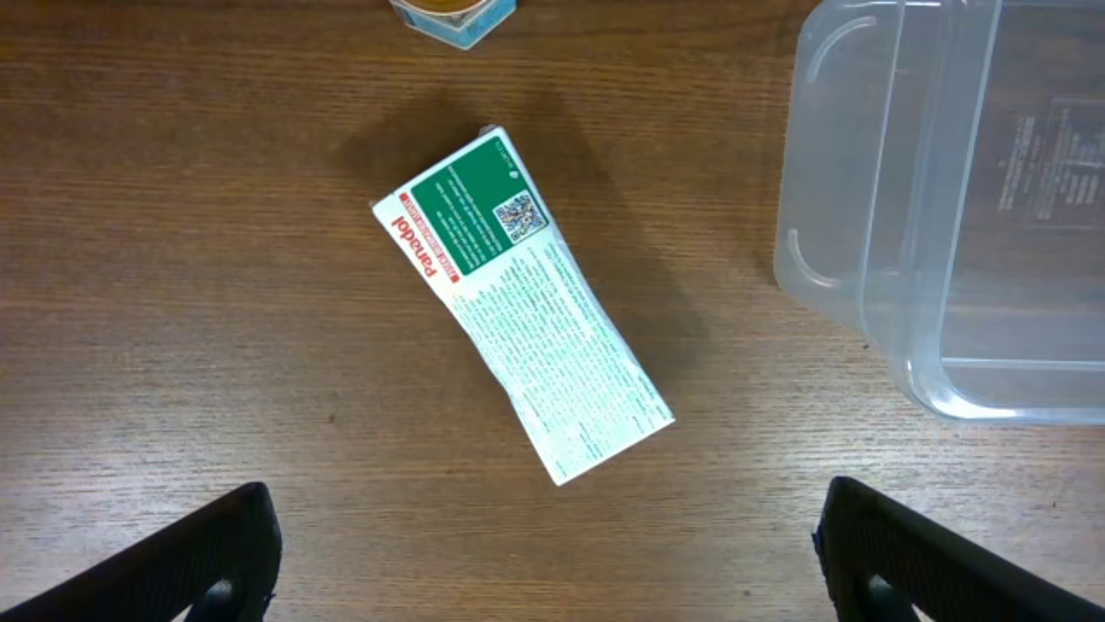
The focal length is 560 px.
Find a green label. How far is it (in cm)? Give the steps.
Position in the image: (477, 201)
Endpoints: (454, 163), (508, 249)
Size in pixels = sqrt((508 - 454)^2 + (249 - 163)^2) = 102 px
Physical size: about 3.3 cm
Distance from the camera = focal length * physical size / size in pixels = 560 * 3.3 / 102 = 18.1 cm
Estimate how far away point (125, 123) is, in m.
0.20
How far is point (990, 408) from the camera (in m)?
0.14
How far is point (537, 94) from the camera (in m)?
0.21
